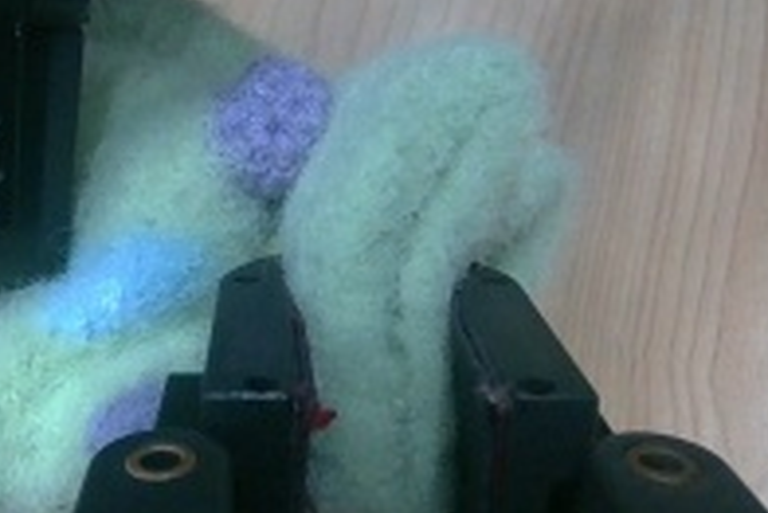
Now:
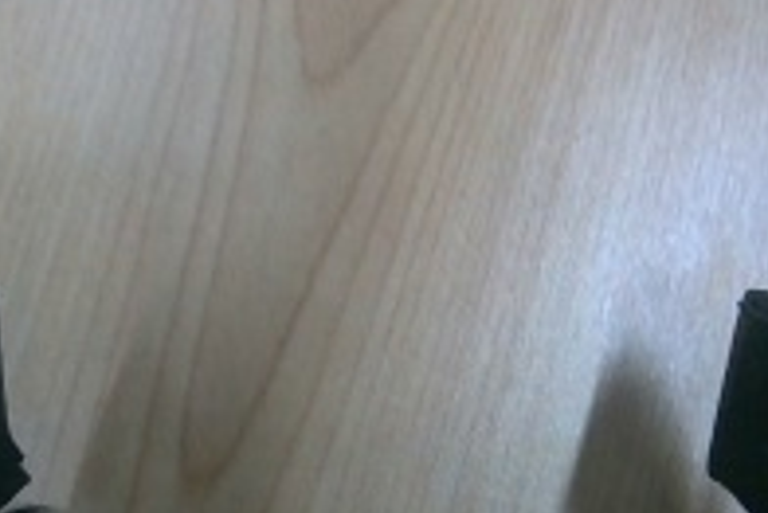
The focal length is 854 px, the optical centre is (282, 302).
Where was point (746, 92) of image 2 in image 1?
out of view
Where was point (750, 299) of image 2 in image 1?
on the gripper
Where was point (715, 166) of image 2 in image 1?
out of view
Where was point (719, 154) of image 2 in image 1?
out of view
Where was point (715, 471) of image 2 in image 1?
on the gripper
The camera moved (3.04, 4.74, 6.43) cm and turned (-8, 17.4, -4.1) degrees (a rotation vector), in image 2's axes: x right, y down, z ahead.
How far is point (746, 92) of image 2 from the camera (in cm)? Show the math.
Same point in image 1: out of view, so can't triangulate
Depth by eye: about 11.9 cm
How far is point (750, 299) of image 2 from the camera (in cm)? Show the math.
Same point in image 1: it moves with the camera, so can't triangulate
Depth by eye: about 8.7 cm
